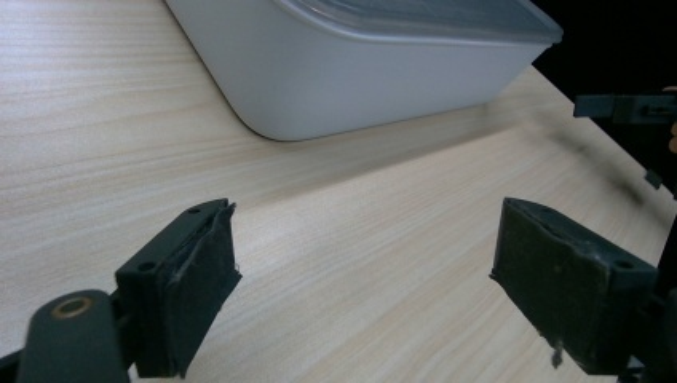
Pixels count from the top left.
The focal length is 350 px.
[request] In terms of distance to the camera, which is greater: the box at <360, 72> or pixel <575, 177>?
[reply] Pixel <575, 177> lies farther out.
